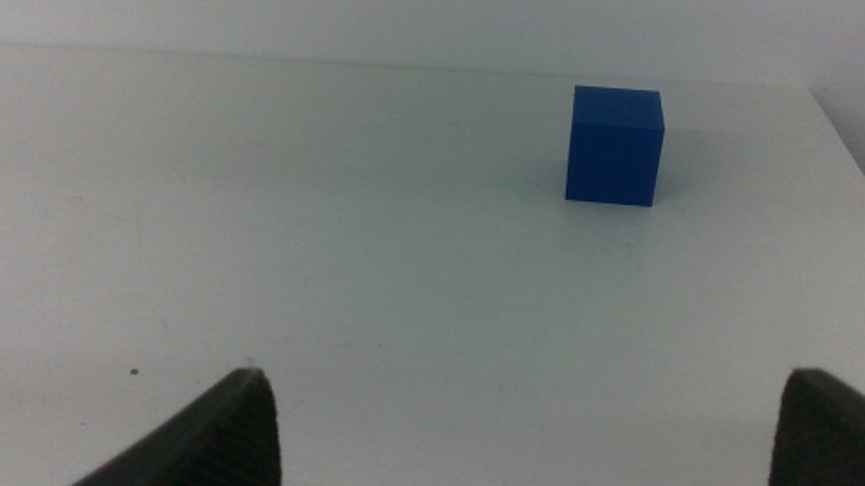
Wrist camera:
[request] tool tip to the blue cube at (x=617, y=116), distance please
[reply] Roughly 0.35 m
